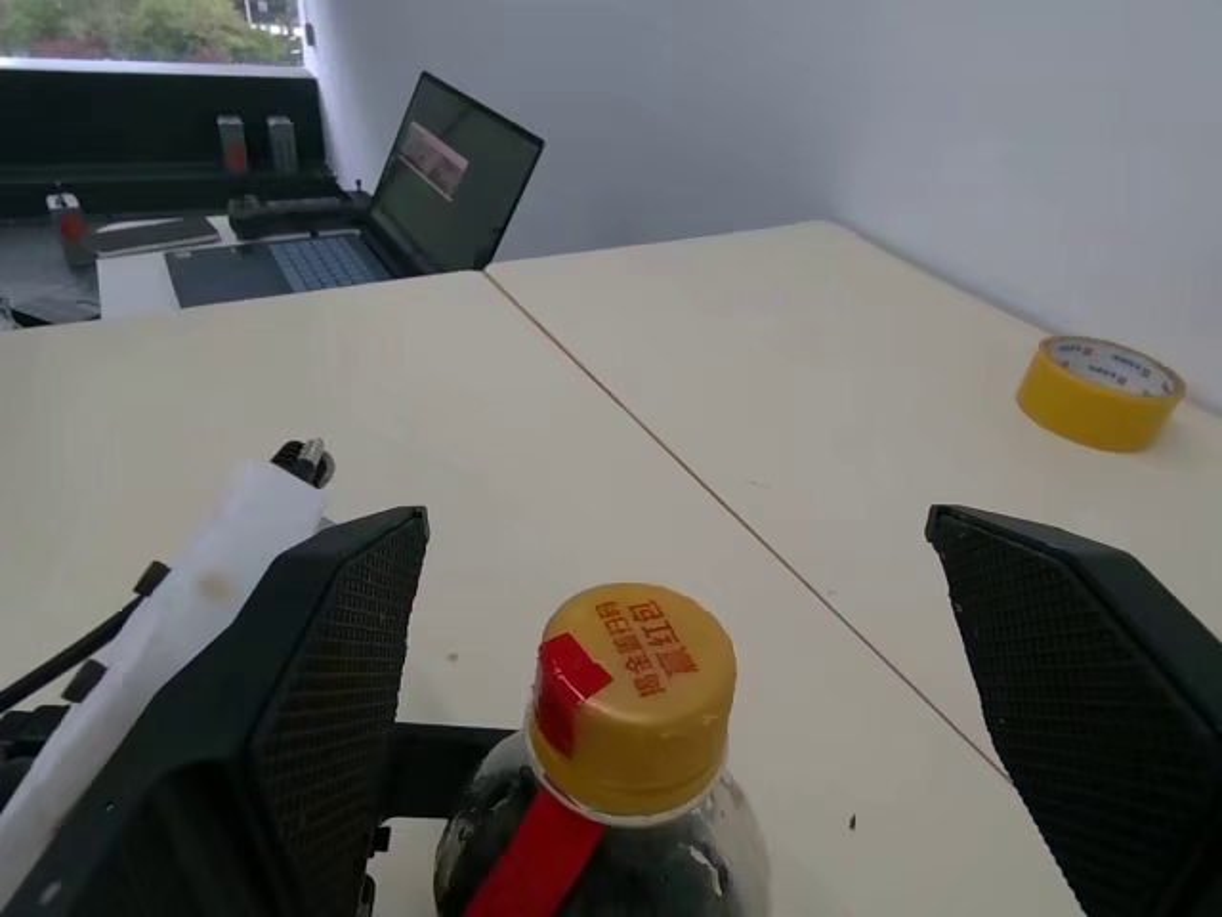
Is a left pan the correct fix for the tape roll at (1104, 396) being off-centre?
No
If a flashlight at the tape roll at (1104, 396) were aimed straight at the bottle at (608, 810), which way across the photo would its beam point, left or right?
Left
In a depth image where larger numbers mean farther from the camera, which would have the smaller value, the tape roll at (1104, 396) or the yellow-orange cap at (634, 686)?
The yellow-orange cap
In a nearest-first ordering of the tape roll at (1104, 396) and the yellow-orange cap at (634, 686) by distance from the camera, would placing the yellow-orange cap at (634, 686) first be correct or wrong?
Correct
